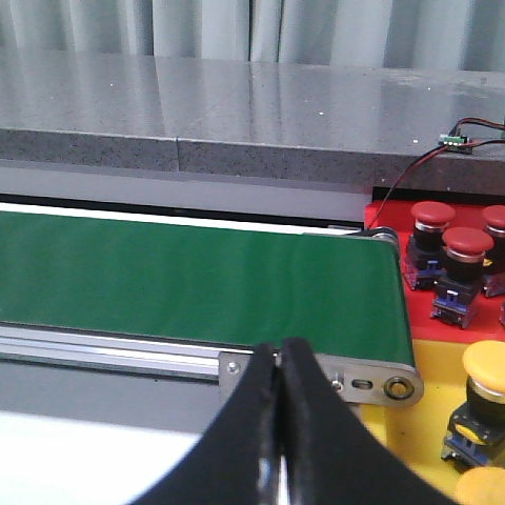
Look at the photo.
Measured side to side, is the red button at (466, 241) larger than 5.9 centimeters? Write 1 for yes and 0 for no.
0
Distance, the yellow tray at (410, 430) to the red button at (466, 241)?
~15.2 centimeters.
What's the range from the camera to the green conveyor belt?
~35.4 centimeters.
